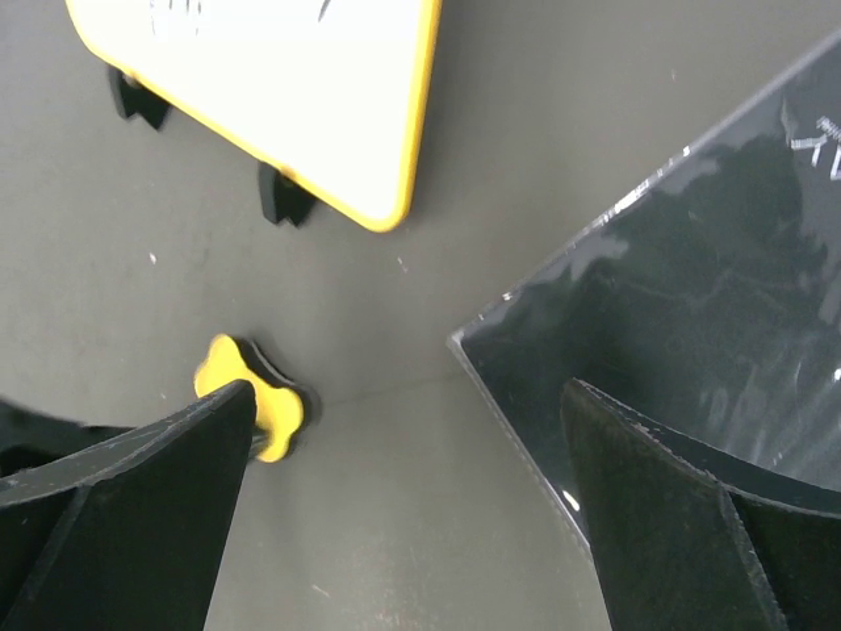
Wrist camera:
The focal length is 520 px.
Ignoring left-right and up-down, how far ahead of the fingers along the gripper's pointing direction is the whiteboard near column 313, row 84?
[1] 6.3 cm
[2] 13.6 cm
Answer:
2
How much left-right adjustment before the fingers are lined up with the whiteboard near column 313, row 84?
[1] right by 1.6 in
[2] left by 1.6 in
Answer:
2
